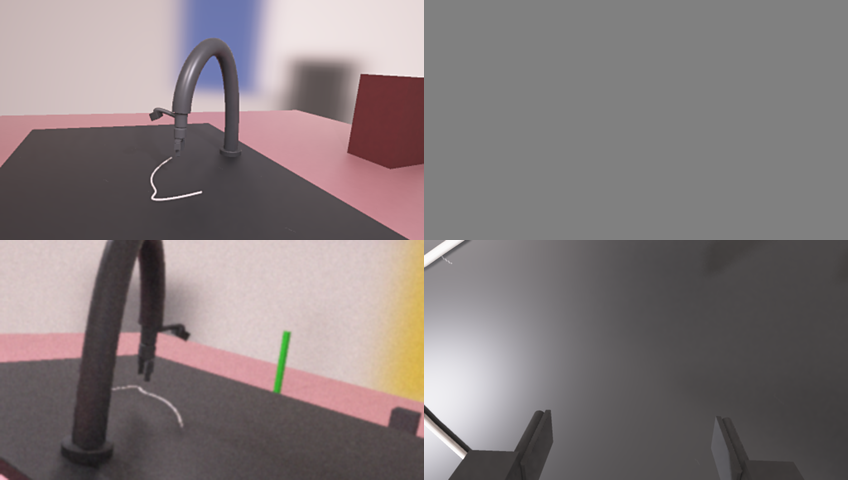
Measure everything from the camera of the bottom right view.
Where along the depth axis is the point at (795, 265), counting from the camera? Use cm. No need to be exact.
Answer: It's roughly 17 cm from the lens.
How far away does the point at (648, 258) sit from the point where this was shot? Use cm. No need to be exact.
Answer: The camera is 17 cm from the point at (648, 258).
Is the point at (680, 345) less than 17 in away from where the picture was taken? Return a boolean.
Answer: True
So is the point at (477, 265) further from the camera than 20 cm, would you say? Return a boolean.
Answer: False
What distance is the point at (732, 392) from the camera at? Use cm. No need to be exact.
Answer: About 20 cm from the camera.
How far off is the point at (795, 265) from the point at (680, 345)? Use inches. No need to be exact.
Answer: Roughly 3 in in a straight line.
